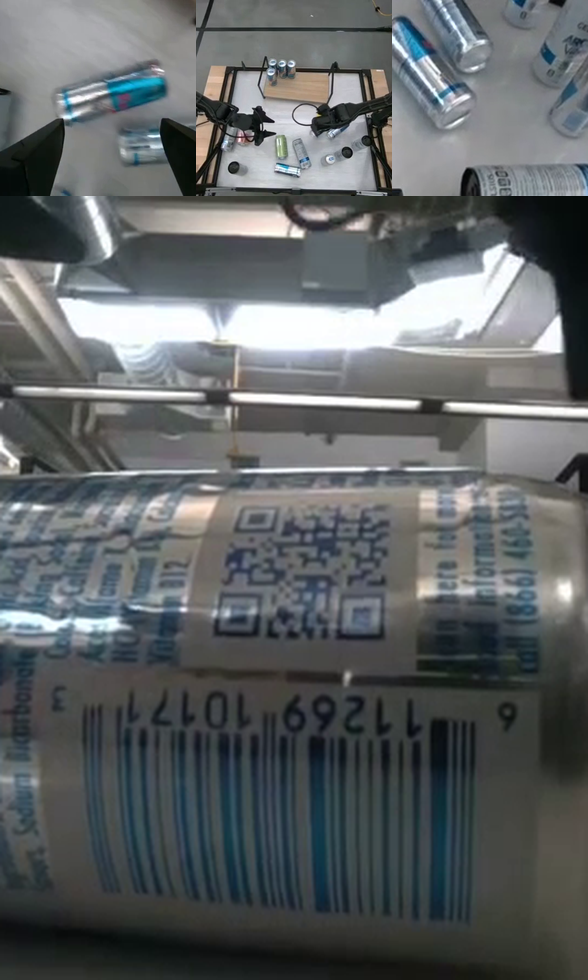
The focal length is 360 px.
hey which is further back, the surface at (548, 72) or the surface at (434, 60) surface at (548, 72)
Determine whether the surface at (422, 14) is positioned at a distance of less than 0.3 meters from the camera. (Y/N) N.
What is the distance between the surface at (469, 14) and the surface at (455, 110), measured point to point, in metres? Round it. 0.15
Please tell me the depth of the surface at (469, 14) as seen from the camera. (Unit: metres) Round it. 0.47
Which sits closer to the camera, the surface at (527, 10) or the surface at (455, 110), in this frame? surface at (455, 110)
Compute the depth of the surface at (564, 119) in camera coordinates. (Unit: metres) Round it. 0.44
